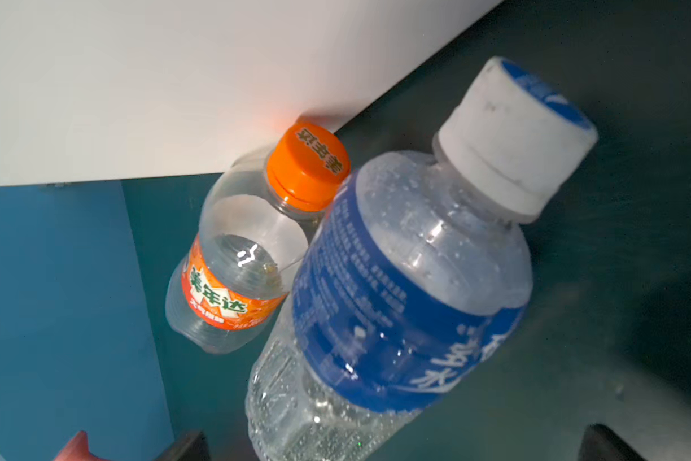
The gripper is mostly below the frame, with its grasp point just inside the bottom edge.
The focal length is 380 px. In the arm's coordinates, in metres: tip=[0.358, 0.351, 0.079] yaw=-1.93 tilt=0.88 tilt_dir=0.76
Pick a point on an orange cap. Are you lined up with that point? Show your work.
Orange cap: pixel (310, 161)
Going straight down, the gripper lands at: (506, 369)
Gap right in the image ≈ -0.057 m
Gap up in the image ≈ 0.069 m
Image right, in the arm's axes = (cos(yaw), sin(yaw)) = (cos(-1.93), sin(-1.93)) = (-0.352, -0.936)
Image up, in the arm's axes = (-sin(yaw), cos(yaw)) = (0.936, -0.352)
Move = gap right * image right + gap up * image up = -0.057 * (-0.352, -0.936) + 0.069 * (0.936, -0.352) = (0.085, 0.029) m
Goal = tip + move = (0.358, 0.351) + (0.085, 0.029) = (0.443, 0.380) m
Length of the move = sqrt(0.085^2 + 0.029^2) = 0.090 m
Lined up (within 0.02 m)? 0.090 >= 0.02, so no
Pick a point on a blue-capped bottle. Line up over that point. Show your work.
Blue-capped bottle: pixel (411, 286)
Going straight down, the gripper lands at: (506, 369)
Gap right in the image ≈ 0.005 m (measured in the arm's xy plane; from this camera angle, the point appears left of the landing spot)
Gap up in the image ≈ 0.039 m
Image right, in the arm's axes = (cos(yaw), sin(yaw)) = (cos(-1.93), sin(-1.93)) = (-0.352, -0.936)
Image up, in the arm's axes = (-sin(yaw), cos(yaw)) = (0.936, -0.352)
Move = gap right * image right + gap up * image up = 0.005 * (-0.352, -0.936) + 0.039 * (0.936, -0.352) = (0.035, -0.018) m
Goal = tip + move = (0.358, 0.351) + (0.035, -0.018) = (0.393, 0.333) m
Length of the move = sqrt(0.035^2 + (-0.018)^2) = 0.039 m
Lined up to begin with (within 0.02 m)? 0.039 >= 0.02, so no
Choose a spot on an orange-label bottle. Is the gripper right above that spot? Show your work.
Orange-label bottle: pixel (227, 309)
Going straight down, the gripper lands at: (506, 369)
Gap right in the image ≈ -0.117 m
Gap up in the image ≈ 0.005 m
Image right, in the arm's axes = (cos(yaw), sin(yaw)) = (cos(-1.93), sin(-1.93)) = (-0.352, -0.936)
Image up, in the arm's axes = (-sin(yaw), cos(yaw)) = (0.936, -0.352)
Move = gap right * image right + gap up * image up = -0.117 * (-0.352, -0.936) + 0.005 * (0.936, -0.352) = (0.046, 0.108) m
Goal = tip + move = (0.358, 0.351) + (0.046, 0.108) = (0.404, 0.459) m
Length of the move = sqrt(0.046^2 + 0.108^2) = 0.117 m
Lined up (within 0.02 m)? 0.117 >= 0.02, so no
